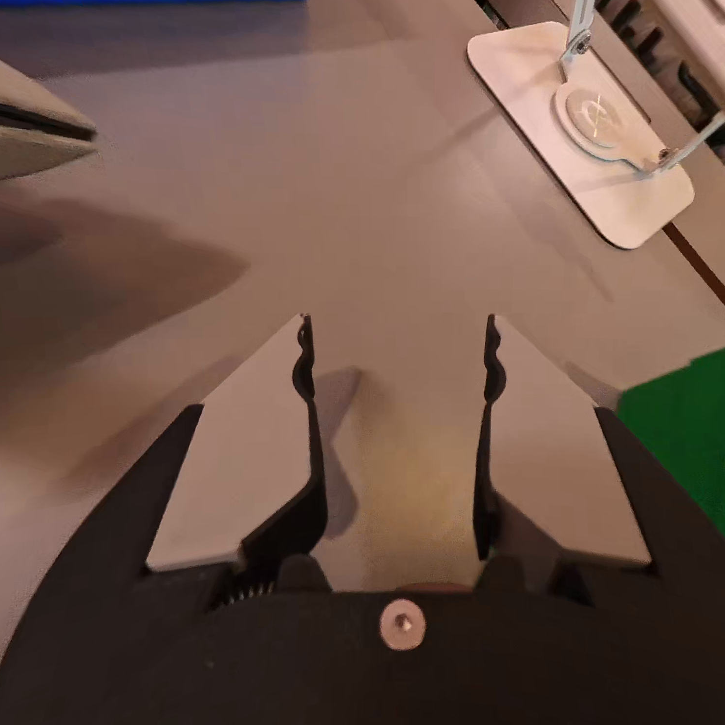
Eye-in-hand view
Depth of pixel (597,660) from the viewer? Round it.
It's about 0.04 m away.
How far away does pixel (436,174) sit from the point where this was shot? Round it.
0.27 m.
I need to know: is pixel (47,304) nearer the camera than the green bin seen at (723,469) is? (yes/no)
no
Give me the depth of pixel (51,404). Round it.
That's 0.17 m.
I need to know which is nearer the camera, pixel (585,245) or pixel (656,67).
The nearer one is pixel (585,245).
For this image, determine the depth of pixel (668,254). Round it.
Approximately 0.32 m.
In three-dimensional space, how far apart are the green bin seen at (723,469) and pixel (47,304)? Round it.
About 0.30 m, straight-line.
